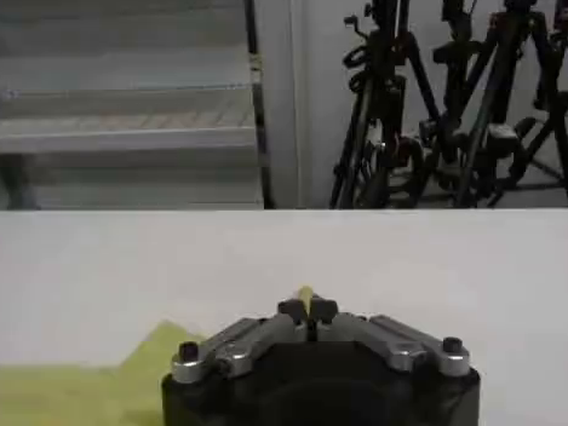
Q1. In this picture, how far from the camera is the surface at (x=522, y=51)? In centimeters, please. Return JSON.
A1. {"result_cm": 84.2}

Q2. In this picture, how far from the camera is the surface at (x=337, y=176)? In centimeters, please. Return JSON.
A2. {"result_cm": 121.7}

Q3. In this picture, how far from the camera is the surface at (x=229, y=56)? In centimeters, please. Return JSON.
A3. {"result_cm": 112.3}

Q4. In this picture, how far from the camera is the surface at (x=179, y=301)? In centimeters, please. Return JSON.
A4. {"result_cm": 28.9}

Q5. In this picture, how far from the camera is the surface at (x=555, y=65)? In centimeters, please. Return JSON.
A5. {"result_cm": 89.5}

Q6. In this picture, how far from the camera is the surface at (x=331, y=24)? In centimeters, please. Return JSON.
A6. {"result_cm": 116.6}

